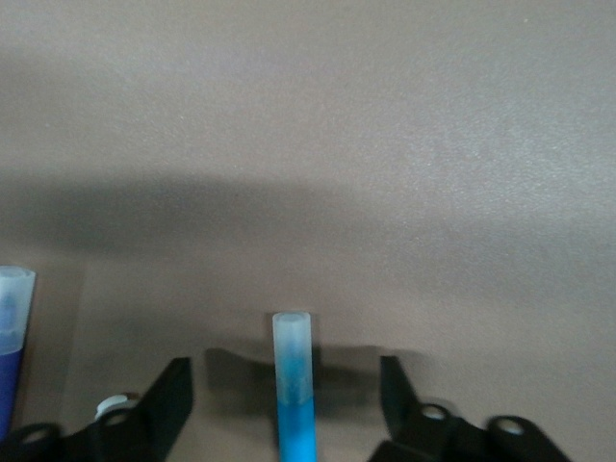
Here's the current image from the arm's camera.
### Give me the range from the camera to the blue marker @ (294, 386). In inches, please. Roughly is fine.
6

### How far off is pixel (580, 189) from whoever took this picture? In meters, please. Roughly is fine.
0.14

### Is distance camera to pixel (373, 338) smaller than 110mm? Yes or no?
No.

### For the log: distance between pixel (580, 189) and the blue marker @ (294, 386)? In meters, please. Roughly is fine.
0.13

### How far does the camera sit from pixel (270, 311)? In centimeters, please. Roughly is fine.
15

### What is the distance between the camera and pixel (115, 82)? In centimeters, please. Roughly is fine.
15

